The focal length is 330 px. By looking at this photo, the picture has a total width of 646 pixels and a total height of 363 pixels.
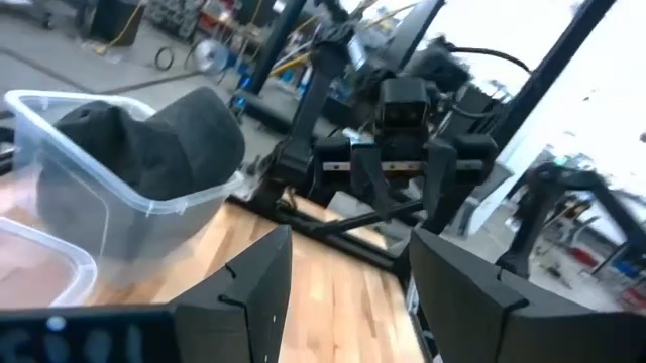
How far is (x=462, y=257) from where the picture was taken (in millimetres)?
83

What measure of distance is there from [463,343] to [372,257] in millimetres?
930

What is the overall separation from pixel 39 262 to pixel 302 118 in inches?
21.27

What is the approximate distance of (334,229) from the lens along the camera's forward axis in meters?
0.95

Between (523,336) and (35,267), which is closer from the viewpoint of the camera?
(523,336)

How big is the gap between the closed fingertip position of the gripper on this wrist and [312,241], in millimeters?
841

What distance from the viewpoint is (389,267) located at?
3.232 feet

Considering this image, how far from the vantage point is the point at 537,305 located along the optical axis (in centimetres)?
6.1

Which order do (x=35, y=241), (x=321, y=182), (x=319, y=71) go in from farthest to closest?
(x=319, y=71) > (x=321, y=182) > (x=35, y=241)

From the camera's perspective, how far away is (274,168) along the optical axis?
2.559ft

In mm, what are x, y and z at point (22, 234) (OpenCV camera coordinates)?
(-285, 47, 304)

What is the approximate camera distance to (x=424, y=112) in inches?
15.71

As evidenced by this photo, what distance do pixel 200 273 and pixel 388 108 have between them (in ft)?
1.50

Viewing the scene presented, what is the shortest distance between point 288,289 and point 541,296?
6.3cm

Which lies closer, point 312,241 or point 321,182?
point 321,182

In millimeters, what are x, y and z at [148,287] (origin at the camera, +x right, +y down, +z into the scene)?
(-287, 167, 526)

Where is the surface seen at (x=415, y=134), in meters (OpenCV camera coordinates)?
(0.112, -0.063, 0.408)

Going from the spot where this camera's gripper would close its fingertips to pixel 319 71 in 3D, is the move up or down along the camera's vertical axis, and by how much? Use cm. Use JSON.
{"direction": "up", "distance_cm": 27.3}

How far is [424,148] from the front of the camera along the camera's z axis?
39.7cm

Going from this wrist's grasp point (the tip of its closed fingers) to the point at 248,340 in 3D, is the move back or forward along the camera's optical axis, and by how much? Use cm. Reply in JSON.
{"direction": "back", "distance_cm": 4.9}

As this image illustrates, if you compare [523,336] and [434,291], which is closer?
[523,336]

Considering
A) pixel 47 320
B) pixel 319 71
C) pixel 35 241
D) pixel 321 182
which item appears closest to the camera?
pixel 47 320

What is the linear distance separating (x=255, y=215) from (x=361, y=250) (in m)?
0.33

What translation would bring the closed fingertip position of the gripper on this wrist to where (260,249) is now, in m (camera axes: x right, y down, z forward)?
(-0.027, -0.002, -0.024)

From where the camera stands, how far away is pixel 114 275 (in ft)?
1.47

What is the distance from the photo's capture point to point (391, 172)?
1.304ft
